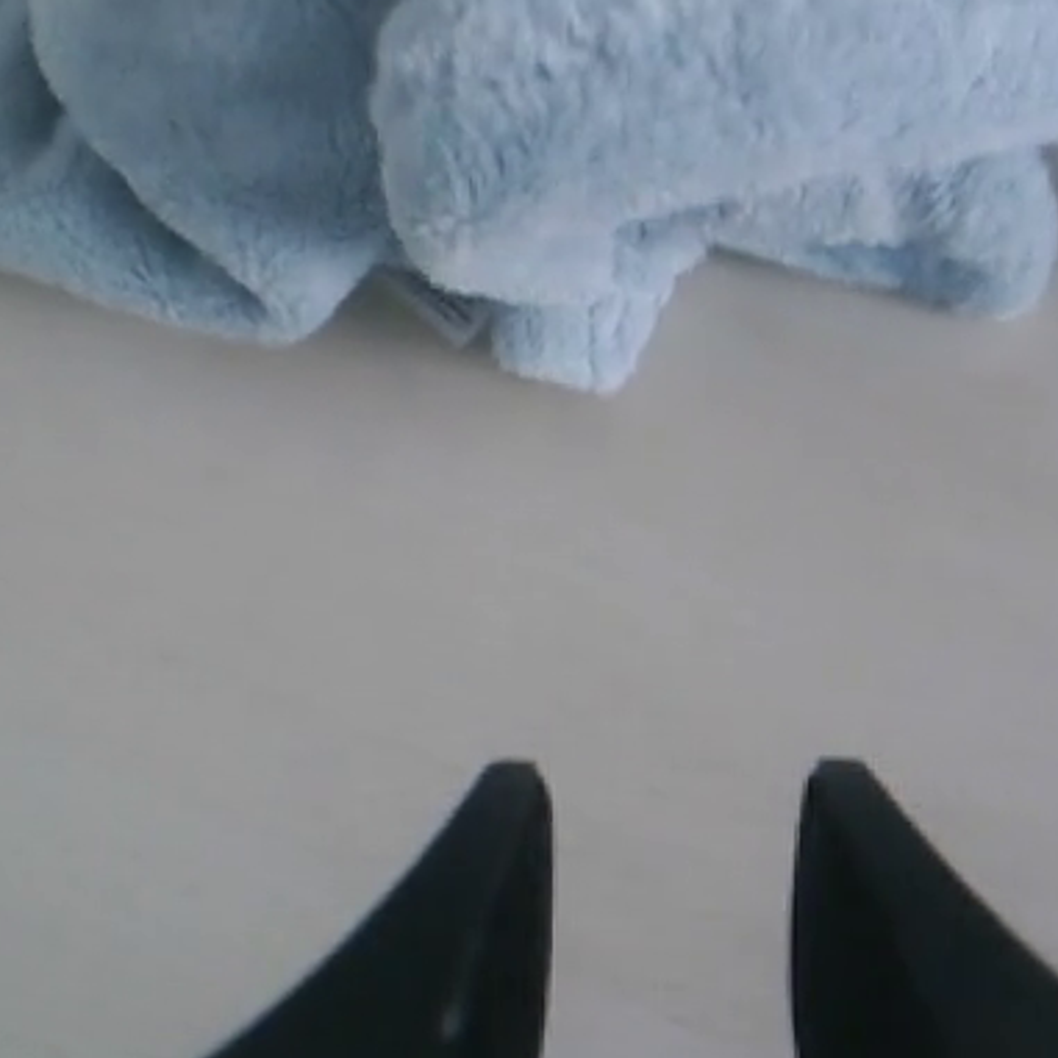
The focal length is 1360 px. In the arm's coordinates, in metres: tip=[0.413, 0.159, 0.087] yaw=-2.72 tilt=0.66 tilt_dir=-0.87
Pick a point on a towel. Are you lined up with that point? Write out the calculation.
Towel: pixel (717, 84)
Spot straight below the gripper: (797, 875)
Gap right in the image ~ -0.001 m
Gap up in the image ~ 0.089 m
Image right, in the arm's axes = (cos(yaw), sin(yaw)) = (cos(-2.72), sin(-2.72)) = (-0.912, -0.409)
Image up, in the arm's axes = (-sin(yaw), cos(yaw)) = (0.409, -0.912)
Move = gap right * image right + gap up * image up = -0.001 * (-0.912, -0.409) + 0.089 * (0.409, -0.912) = (0.037, -0.081) m
New position = tip + move = (0.413, 0.159) + (0.037, -0.081) = (0.450, 0.078) m
Distance to move = sqrt(0.037**2 + (-0.081)**2) = 0.089 m
Lined up (within 0.02 m)? 0.089 >= 0.02, so no
